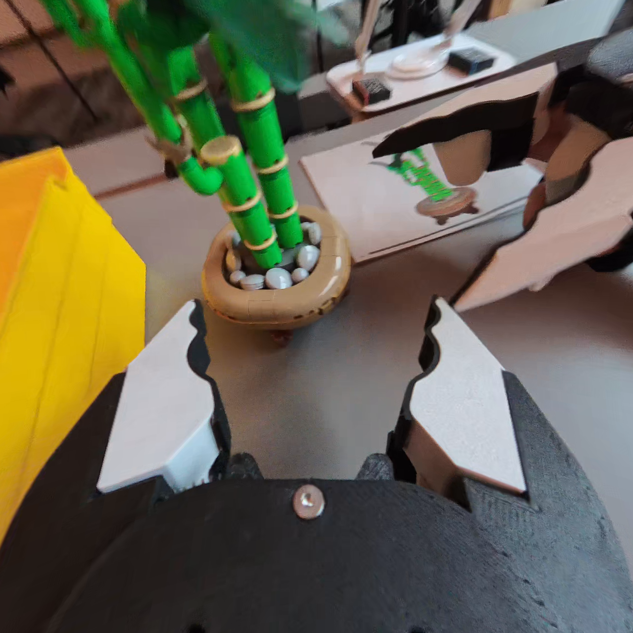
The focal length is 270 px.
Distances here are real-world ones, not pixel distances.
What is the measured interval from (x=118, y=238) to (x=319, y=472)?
0.780 ft

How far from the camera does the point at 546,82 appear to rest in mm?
142

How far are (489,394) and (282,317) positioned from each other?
10.6cm

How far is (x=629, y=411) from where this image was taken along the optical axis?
0.482 ft

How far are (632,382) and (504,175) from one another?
19.6 cm

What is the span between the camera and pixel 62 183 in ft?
0.547

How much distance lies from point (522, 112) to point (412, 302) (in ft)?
0.404

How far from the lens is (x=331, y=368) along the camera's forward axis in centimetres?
18.3

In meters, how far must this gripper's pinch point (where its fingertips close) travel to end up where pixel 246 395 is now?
0.088

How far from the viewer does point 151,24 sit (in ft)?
0.205

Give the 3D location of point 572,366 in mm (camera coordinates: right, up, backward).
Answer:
(156, -30, -162)

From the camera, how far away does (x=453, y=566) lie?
0.042 m

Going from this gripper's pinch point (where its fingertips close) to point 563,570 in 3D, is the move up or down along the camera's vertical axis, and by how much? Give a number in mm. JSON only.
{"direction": "down", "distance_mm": 57}

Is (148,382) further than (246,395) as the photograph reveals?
No

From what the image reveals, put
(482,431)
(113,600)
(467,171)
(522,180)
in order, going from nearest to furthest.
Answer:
1. (113,600)
2. (482,431)
3. (467,171)
4. (522,180)

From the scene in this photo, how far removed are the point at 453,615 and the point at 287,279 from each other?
14.1cm

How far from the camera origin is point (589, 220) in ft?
0.328

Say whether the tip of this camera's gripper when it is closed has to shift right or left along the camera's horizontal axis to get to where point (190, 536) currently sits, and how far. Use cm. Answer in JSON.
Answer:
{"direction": "left", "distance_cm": 2.1}

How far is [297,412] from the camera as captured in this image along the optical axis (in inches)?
6.72

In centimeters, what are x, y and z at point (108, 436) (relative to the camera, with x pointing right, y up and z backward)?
(-5.2, -3.0, -6.6)

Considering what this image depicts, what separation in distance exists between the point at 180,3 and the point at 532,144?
20.4 cm

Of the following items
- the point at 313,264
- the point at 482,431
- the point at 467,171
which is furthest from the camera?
the point at 467,171

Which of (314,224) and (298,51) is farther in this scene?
(314,224)

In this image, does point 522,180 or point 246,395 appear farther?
point 522,180

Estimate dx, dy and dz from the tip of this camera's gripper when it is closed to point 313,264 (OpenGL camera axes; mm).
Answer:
(-1, 18, -10)

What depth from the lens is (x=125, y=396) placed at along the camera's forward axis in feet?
0.250

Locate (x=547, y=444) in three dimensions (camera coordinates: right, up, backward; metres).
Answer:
(0.055, -0.030, -0.063)
